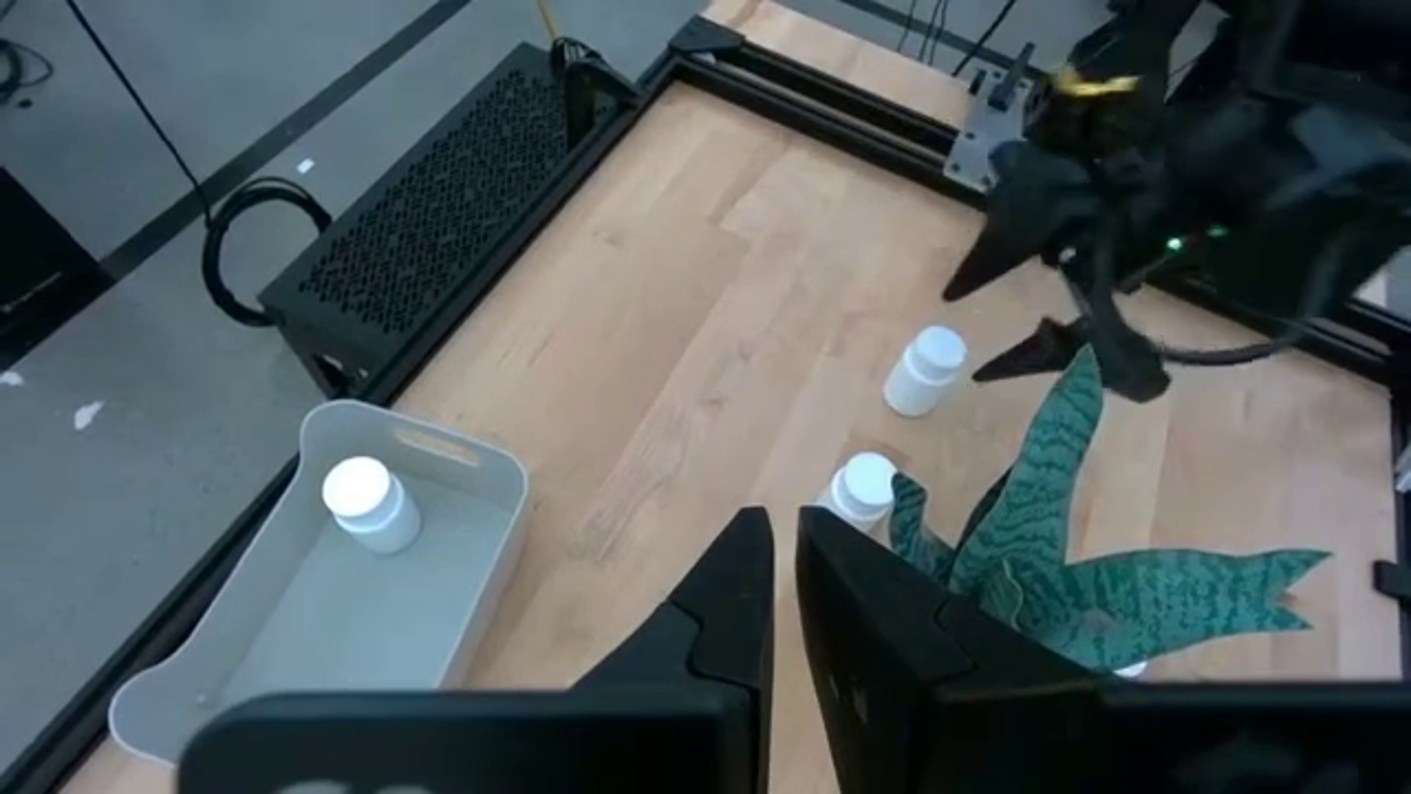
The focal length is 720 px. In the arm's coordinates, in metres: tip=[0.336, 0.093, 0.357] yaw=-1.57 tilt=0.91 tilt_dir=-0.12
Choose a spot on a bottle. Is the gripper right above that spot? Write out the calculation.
Bottle: at (933, 356)
Going straight down, the gripper lands at: (635, 761)
Error right in the picture ~ 0.189 m
Error up in the picture ~ 0.251 m
Picture right, in the arm's axes = (cos(yaw), sin(yaw)) = (cos(-1.57), sin(-1.57)) = (0.001, -1.000)
Picture up, in the arm's axes = (-sin(yaw), cos(yaw)) = (1.000, 0.001)
Move = error right * picture right + error up * picture up = 0.189 * (0.001, -1.000) + 0.251 * (1.000, 0.001) = (0.251, -0.189) m
Target = tip + move = (0.336, 0.093) + (0.251, -0.189) = (0.587, -0.096) m
Length of the move = sqrt(0.251**2 + (-0.189)**2) = 0.314 m
Lined up (within 0.02 m)? 0.314 >= 0.02, so no
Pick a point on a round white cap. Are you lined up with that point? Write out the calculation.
Round white cap: at (360, 477)
Going straight down, the gripper lands at: (635, 761)
Error right in the picture ~ -0.167 m
Error up in the picture ~ 0.133 m
Picture right, in the arm's axes = (cos(yaw), sin(yaw)) = (cos(-1.57), sin(-1.57)) = (0.001, -1.000)
Picture up, in the arm's axes = (-sin(yaw), cos(yaw)) = (1.000, 0.001)
Move = error right * picture right + error up * picture up = -0.167 * (0.001, -1.000) + 0.133 * (1.000, 0.001) = (0.133, 0.167) m
Target = tip + move = (0.336, 0.093) + (0.133, 0.167) = (0.469, 0.260) m
Length of the move = sqrt(0.133**2 + 0.167**2) = 0.213 m
Lined up (within 0.02 m)? 0.213 >= 0.02, so no
